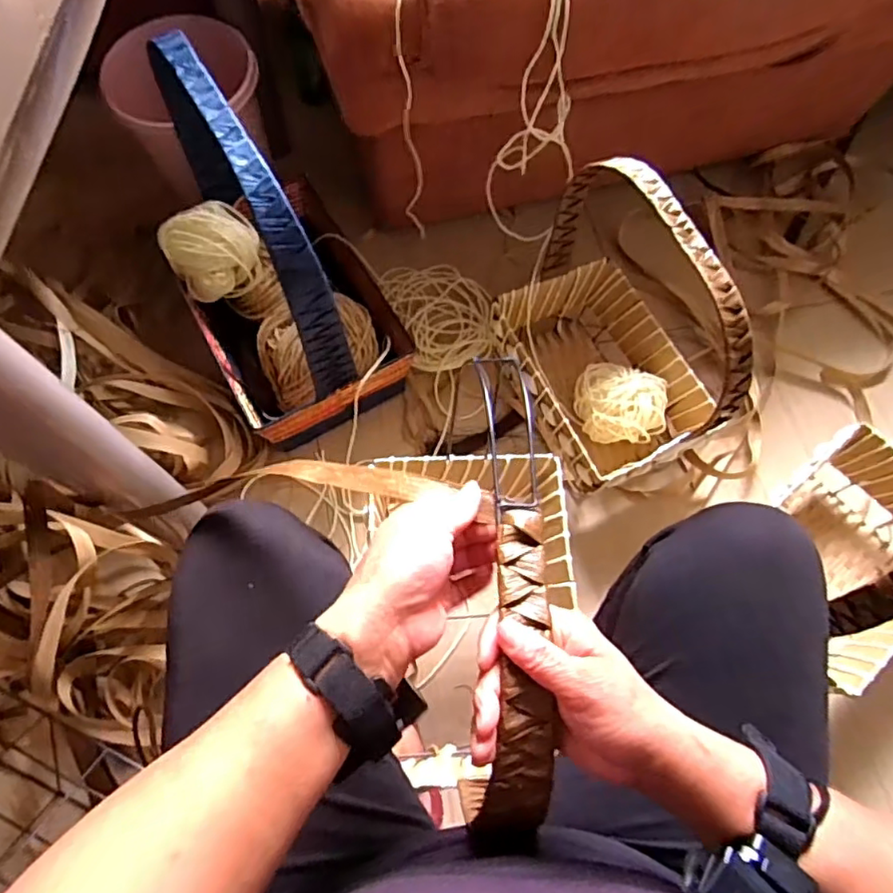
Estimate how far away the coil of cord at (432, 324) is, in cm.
111.8
